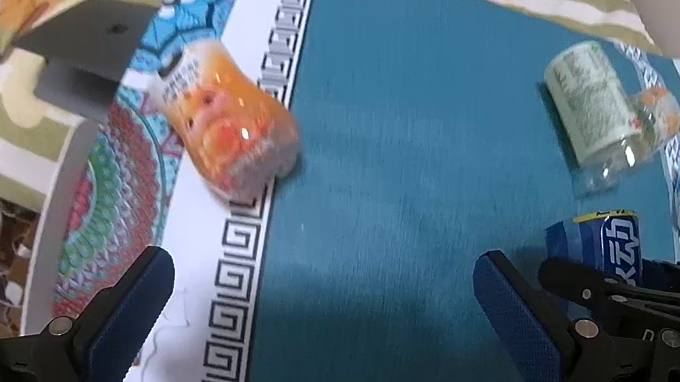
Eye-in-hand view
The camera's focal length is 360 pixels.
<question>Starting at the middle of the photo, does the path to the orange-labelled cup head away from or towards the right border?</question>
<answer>Away from</answer>
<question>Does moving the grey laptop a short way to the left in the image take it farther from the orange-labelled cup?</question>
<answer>Yes</answer>
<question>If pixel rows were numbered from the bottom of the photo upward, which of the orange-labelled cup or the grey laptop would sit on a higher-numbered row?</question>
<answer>The grey laptop</answer>
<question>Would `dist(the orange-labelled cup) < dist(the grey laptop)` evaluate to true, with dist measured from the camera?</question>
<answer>Yes</answer>
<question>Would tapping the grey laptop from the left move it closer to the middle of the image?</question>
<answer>Yes</answer>
